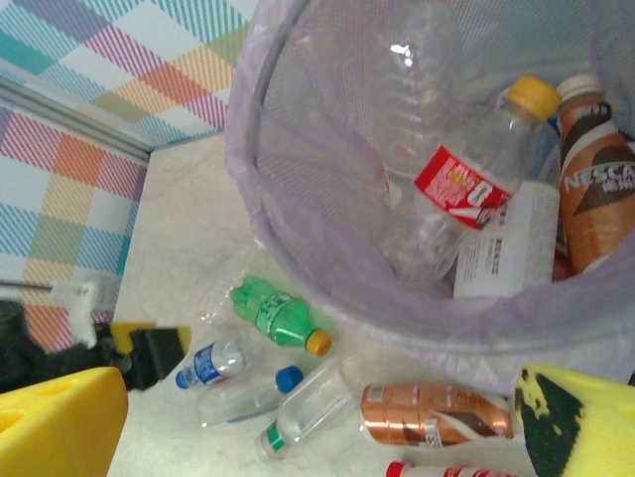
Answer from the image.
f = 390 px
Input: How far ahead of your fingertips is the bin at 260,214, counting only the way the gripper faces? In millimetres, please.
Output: 134 mm
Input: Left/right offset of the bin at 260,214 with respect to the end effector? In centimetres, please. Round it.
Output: 3 cm left
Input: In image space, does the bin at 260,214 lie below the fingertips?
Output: no
